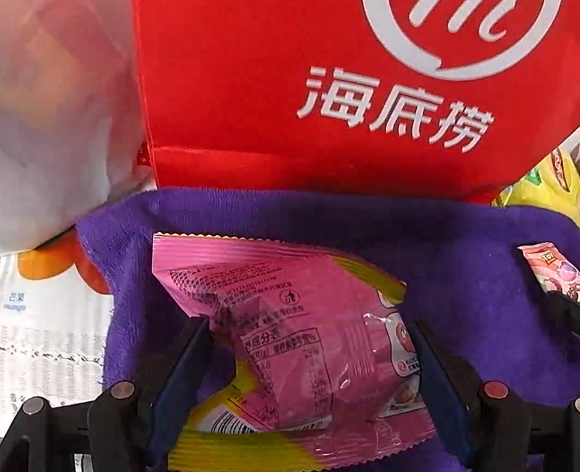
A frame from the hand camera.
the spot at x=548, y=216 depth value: 21.6 cm
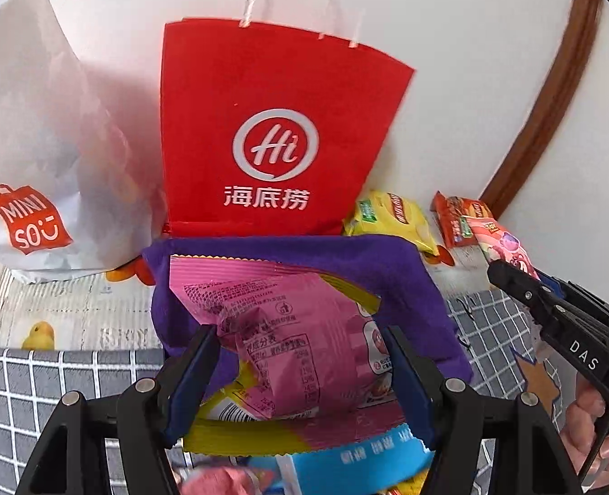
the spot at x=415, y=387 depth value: 7.3 cm
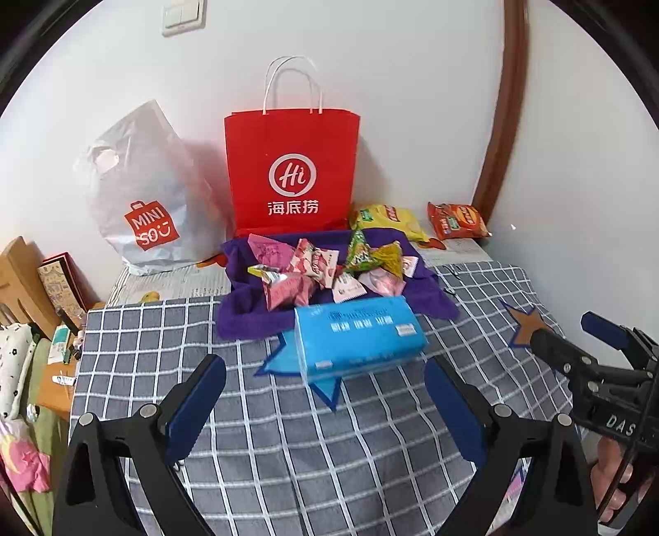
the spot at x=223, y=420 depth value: 25.2 cm
